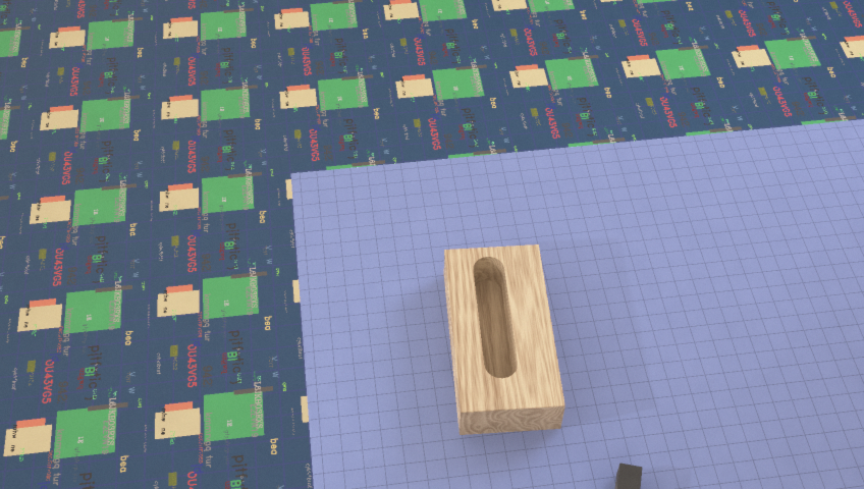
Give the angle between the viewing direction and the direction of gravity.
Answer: 37 degrees
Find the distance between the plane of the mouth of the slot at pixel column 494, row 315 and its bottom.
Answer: 4 centimeters
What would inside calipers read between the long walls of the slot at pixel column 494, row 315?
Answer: 3 centimeters
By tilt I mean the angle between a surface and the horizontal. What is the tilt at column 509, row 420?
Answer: 90 degrees
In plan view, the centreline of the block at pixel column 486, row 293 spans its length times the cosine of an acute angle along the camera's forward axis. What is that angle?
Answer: 5 degrees
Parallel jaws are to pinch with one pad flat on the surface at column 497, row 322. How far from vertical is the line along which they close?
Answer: 0 degrees
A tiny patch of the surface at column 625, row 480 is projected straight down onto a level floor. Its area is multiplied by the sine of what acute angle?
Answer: 90 degrees
